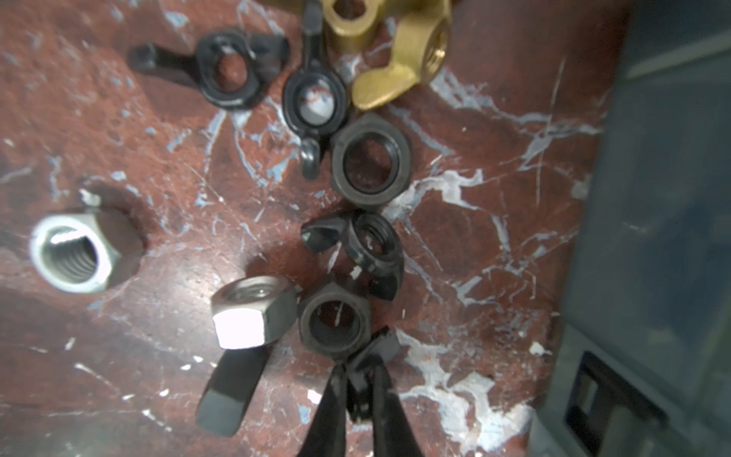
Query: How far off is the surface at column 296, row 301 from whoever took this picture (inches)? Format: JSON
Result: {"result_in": 3.4}
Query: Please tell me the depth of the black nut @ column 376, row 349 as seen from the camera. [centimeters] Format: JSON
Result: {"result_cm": 9.1}
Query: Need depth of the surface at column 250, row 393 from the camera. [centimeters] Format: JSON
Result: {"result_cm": 8.0}
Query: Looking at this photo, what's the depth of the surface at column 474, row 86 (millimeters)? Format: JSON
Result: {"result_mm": 83}
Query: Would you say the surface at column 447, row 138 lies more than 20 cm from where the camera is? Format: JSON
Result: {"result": false}
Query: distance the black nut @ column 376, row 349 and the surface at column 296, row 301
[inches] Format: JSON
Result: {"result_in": 1.3}
